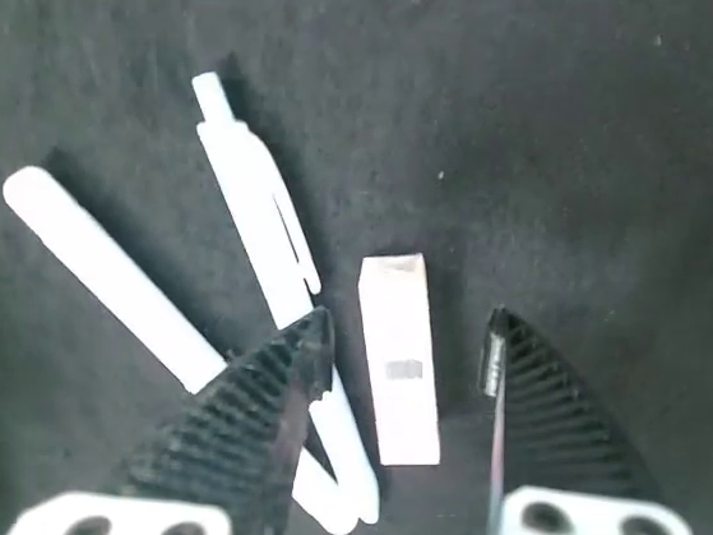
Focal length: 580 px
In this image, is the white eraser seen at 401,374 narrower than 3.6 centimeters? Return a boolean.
true
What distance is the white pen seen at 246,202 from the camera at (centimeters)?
14.2 centimeters
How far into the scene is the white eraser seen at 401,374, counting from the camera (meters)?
0.150 meters
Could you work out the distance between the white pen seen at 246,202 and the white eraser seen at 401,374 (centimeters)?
5.9 centimeters
